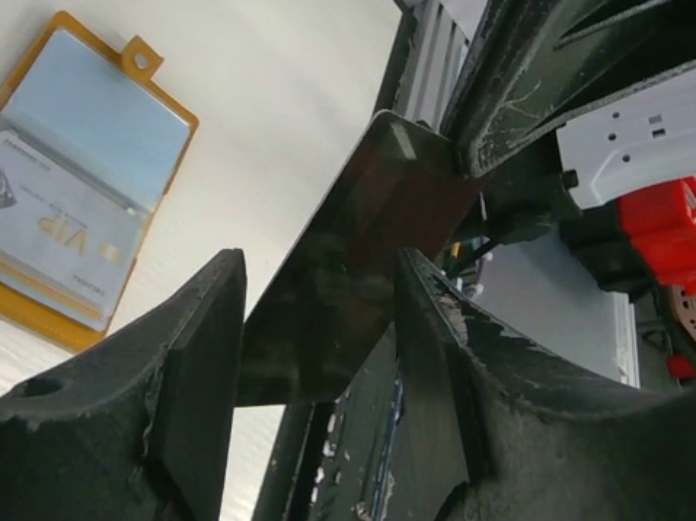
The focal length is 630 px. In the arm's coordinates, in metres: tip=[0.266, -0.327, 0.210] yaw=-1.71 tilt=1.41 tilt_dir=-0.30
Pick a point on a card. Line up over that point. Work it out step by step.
Card: at (363, 232)
Spot straight below the gripper: (317, 253)
Gap right in the picture ≈ 0.008 m
Gap up in the picture ≈ 0.006 m
Picture right, in the arm's axes = (cos(yaw), sin(yaw)) = (cos(-1.71), sin(-1.71)) = (-0.139, -0.990)
Picture up, in the arm's axes = (-sin(yaw), cos(yaw)) = (0.990, -0.139)
Move = gap right · picture right + gap up · picture up = 0.008 · (-0.139, -0.990) + 0.006 · (0.990, -0.139) = (0.005, -0.009) m
New position = tip + move = (0.266, -0.327) + (0.005, -0.009) = (0.271, -0.336) m
Length of the move = √(0.005² + (-0.009)²) = 0.010 m
Lined up before the move (within 0.02 m)? 0.010 < 0.02, so yes
